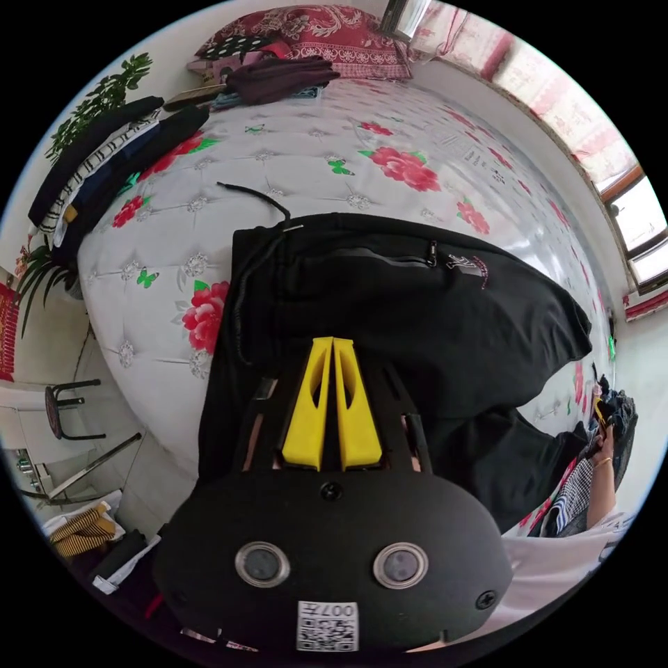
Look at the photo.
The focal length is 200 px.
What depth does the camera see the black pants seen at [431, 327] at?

Close to 187 mm.

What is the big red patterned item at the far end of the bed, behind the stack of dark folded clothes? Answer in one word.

Pillow

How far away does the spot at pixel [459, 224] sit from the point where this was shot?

Around 258 mm.

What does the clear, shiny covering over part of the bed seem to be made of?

It seems to be made of transparent plastic.

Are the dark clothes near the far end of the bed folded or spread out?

They are folded and stacked in a pile.

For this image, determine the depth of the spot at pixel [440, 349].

I'd say 182 mm.

